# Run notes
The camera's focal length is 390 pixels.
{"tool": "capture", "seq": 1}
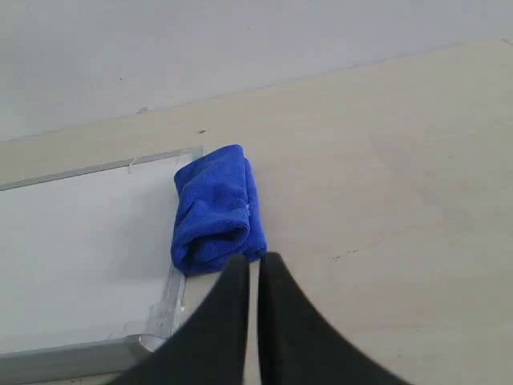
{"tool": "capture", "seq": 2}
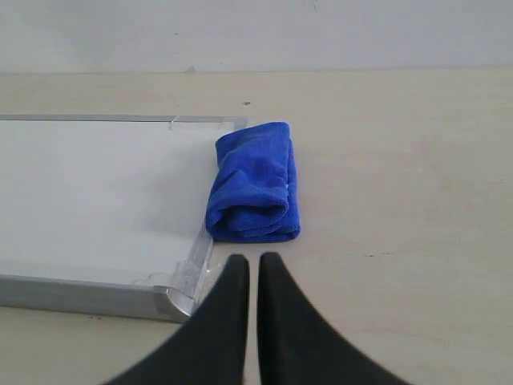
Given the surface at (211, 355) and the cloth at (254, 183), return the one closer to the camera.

The surface at (211, 355).

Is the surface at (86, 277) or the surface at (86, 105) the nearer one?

The surface at (86, 277).

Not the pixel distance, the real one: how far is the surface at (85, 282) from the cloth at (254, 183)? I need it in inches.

6.5 inches.

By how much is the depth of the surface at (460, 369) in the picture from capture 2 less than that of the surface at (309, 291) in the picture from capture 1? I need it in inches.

2.6 inches.

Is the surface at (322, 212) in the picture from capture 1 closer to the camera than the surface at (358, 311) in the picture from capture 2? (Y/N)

N.

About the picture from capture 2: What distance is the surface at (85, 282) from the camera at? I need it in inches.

12.0 inches.

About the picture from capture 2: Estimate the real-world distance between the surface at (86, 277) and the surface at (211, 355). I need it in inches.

11.9 inches.

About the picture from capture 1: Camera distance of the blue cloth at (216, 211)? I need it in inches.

15.1 inches.

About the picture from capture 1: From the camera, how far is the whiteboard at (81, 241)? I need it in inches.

17.1 inches.

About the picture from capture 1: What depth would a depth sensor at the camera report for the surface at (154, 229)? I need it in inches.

16.7 inches.

